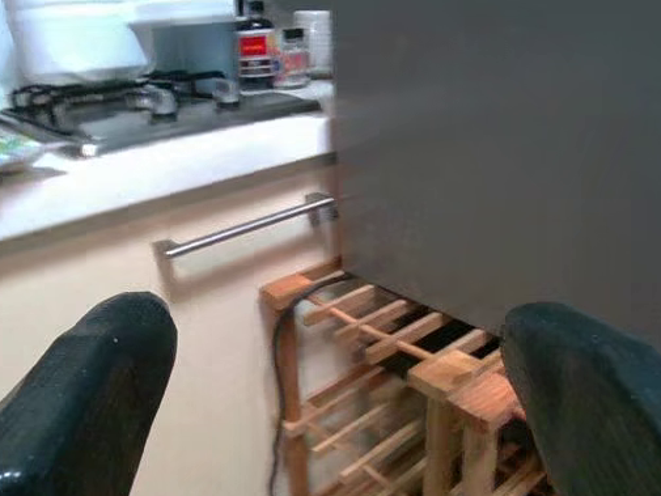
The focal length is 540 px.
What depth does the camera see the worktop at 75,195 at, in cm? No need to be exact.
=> 42 centimetres
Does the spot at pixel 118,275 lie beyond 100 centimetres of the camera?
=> no
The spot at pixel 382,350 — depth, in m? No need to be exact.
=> 0.50 metres
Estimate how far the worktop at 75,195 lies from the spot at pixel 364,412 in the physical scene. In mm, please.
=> 455 millimetres
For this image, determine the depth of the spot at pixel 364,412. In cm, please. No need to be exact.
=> 70 centimetres
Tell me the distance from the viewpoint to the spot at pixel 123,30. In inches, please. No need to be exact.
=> 31 inches
